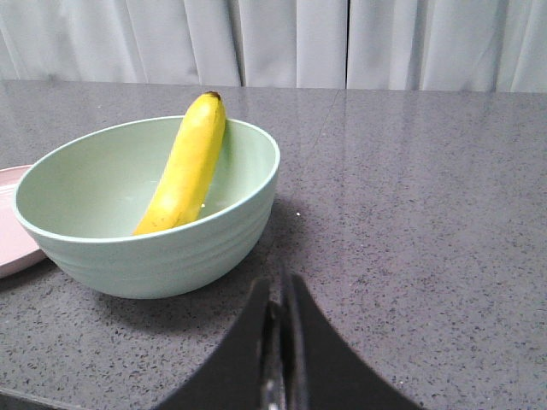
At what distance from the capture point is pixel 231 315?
1.028 ft

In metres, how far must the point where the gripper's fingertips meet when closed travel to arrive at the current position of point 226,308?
0.213

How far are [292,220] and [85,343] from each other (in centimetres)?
20.5

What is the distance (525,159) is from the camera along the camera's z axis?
0.487m

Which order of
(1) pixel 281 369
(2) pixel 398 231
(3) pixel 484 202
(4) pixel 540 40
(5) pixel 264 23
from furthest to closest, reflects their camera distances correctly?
(5) pixel 264 23 → (4) pixel 540 40 → (3) pixel 484 202 → (2) pixel 398 231 → (1) pixel 281 369

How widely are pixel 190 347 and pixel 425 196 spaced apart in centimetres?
27.7

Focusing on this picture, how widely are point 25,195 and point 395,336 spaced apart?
0.283 m

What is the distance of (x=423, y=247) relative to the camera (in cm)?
36.7

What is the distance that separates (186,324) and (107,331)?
0.188 ft

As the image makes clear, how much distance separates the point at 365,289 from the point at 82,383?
0.682 ft

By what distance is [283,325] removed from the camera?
0.302ft

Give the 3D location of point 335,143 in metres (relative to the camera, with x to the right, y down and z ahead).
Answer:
(0.085, -0.067, 0.552)

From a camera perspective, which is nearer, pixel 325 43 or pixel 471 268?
pixel 471 268

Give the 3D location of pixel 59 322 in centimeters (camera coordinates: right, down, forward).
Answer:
(-15.8, 9.5, 31.7)

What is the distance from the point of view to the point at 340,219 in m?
0.409

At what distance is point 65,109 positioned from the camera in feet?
2.362

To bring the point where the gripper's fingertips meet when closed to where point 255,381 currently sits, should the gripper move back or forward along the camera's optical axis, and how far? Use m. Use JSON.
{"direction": "back", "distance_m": 0.049}

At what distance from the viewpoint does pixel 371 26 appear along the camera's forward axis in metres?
0.681

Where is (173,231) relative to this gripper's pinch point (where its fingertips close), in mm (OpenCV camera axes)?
(-59, -11, 129)

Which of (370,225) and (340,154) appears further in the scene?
(340,154)

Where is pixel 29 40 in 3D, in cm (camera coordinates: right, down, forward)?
(-49.6, -31.8, 87.3)

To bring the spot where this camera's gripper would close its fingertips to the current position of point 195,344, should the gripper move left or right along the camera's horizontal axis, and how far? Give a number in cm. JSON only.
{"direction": "left", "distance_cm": 5.5}

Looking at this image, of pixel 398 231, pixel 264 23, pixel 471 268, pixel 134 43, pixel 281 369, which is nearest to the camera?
pixel 281 369

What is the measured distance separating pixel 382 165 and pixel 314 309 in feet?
1.393

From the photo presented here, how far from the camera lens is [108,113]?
696 mm

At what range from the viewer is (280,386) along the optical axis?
10.2 cm
